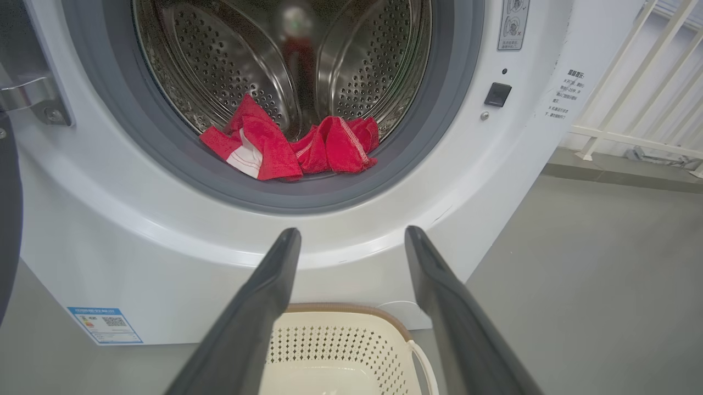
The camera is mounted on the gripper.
measured distance the spot at (316, 319) to the spot at (601, 319) (centimeters):
80.2
larger camera distance the spot at (552, 18) or the spot at (316, 319):
spot at (316, 319)
the spot at (446, 213) distance to camera (centimeters):
33.6
nearer the camera, the spot at (243, 253) or the spot at (635, 74):
spot at (243, 253)
the spot at (256, 118) camera distance (centimeters):
32.9
depth of the spot at (601, 319) (centimeters):
70.8
